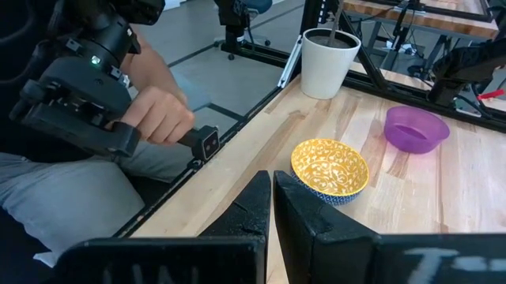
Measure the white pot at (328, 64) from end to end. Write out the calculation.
Actual size ≈ 15.9 cm
Edges: (328, 98), (332, 30)
Size in the image = √((332 − 328)² + (98 − 30)²) = 68 px
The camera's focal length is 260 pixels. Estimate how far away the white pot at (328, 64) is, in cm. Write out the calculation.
Distance from the camera = focal length × actual size / size in the image = 260 × 15.9 / 68 = 60.8 cm
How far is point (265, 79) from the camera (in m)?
2.428
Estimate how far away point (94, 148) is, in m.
0.244
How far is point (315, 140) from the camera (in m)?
0.439
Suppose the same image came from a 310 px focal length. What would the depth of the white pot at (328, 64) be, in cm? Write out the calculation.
Distance from the camera = focal length × actual size / size in the image = 310 × 15.9 / 68 = 72.5 cm
